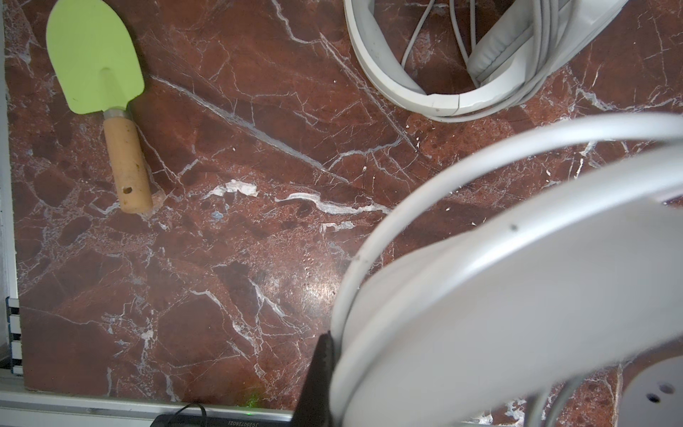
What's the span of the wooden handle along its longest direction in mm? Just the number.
84
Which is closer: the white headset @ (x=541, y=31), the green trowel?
white headset
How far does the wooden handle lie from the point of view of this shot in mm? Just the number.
210
